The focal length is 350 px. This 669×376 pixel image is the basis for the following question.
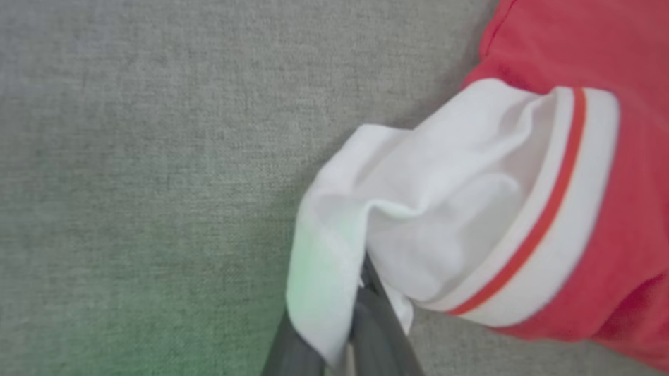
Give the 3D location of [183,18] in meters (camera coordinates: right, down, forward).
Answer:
(-0.052, -0.058, 0.118)

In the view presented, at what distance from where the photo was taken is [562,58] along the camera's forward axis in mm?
152

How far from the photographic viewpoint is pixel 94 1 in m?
0.112

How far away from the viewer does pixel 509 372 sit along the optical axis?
113mm

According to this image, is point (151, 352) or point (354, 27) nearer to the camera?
point (151, 352)

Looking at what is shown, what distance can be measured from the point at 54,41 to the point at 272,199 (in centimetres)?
8.4

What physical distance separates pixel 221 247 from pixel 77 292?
0.037 m

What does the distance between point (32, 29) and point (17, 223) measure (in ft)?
0.204

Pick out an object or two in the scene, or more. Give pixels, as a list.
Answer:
- white sleeve (425, 228)

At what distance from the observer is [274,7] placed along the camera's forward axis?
12.8 cm

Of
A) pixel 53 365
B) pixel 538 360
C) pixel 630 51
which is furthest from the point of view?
pixel 630 51

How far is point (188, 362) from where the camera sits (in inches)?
3.55

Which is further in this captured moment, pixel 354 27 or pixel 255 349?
pixel 354 27

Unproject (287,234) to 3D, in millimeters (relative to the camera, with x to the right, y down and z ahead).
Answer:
(-14, 14, 105)

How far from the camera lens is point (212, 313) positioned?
9.5cm

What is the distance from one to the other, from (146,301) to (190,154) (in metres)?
0.043

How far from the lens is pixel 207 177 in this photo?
0.342 ft

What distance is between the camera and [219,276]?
0.097 metres
